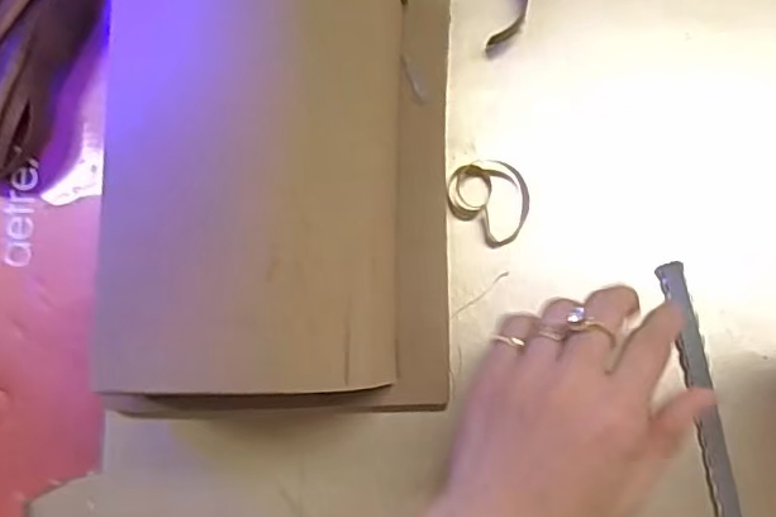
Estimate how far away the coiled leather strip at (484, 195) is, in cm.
35.3
